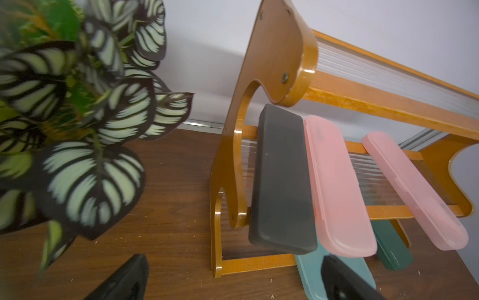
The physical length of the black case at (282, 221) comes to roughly 7.6 inches.
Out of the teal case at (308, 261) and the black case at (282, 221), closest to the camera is the black case.
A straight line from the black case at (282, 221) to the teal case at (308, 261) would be 7.5 inches long.
